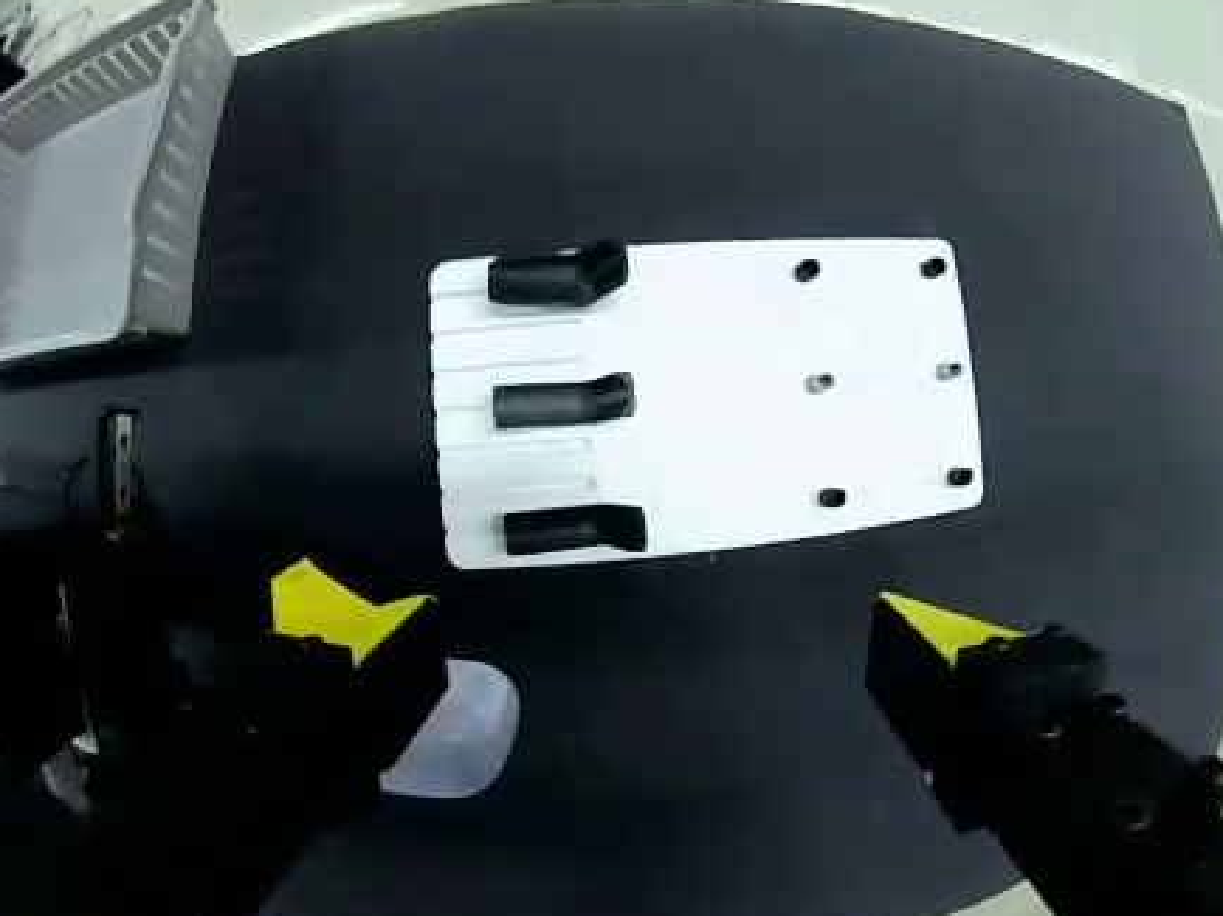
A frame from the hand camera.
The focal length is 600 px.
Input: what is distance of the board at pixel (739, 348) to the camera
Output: around 30.6 cm
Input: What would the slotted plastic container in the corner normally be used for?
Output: It is normally used for storing or carrying small items.
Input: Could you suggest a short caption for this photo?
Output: Gripper facing a white board
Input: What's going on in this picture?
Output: Two black gripper fingers with yellow tips reach toward a white board holding black angled pieces and small pegs on a dark surface, with a pale slotted basket at the upper left.
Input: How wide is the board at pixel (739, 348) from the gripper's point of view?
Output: around 16.1 cm
